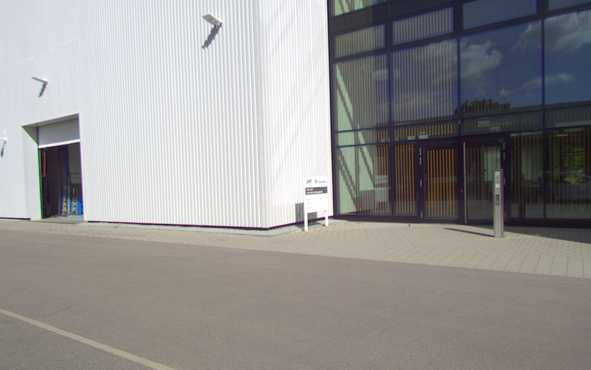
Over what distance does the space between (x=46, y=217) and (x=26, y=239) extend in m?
9.92

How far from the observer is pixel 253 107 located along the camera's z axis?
11.7 metres

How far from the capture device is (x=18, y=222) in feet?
64.2

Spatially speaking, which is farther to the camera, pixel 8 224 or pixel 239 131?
pixel 8 224

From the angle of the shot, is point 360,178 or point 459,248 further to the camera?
point 360,178

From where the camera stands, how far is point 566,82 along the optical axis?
10.9 metres

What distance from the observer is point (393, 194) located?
44.0ft

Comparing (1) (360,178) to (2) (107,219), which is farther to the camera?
(2) (107,219)

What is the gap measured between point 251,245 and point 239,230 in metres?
2.47

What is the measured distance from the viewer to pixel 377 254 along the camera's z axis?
314 inches

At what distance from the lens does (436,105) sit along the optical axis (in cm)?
1261

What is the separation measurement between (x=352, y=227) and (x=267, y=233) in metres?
2.86

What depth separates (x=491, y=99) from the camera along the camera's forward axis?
11.7 metres

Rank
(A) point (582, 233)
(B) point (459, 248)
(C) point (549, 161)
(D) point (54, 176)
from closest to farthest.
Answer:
(B) point (459, 248) < (A) point (582, 233) < (C) point (549, 161) < (D) point (54, 176)

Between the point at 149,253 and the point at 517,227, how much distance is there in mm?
9333

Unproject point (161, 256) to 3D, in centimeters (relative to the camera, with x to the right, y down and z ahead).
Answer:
(-284, 148, 878)

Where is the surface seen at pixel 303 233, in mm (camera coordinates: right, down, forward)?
(207, 1290, 11314)

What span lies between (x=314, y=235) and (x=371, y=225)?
2924mm

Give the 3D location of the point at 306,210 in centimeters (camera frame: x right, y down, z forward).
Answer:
(30, 68, 1166)

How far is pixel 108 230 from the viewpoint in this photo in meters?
13.9

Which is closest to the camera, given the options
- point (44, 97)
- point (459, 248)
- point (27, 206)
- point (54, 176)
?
point (459, 248)

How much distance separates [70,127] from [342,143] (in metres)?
12.2

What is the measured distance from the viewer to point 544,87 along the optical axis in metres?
11.0
